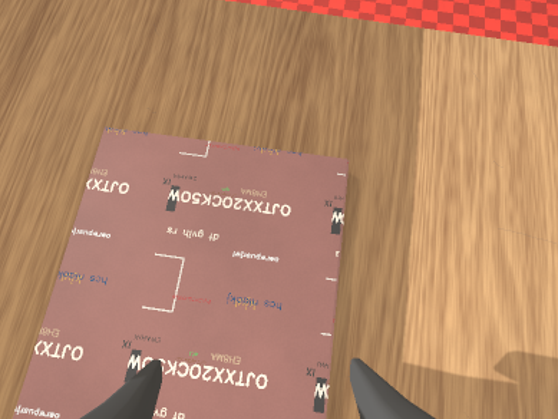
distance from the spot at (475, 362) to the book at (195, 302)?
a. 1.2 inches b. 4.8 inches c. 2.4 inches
b
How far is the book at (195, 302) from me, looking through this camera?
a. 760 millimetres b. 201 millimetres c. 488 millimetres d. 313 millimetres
b
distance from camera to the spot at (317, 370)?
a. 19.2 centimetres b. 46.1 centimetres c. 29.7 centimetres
a
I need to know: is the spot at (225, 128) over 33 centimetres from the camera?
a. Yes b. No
b
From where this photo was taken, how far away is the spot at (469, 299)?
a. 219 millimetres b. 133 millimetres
a
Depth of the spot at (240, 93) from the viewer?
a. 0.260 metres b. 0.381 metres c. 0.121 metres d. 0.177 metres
a
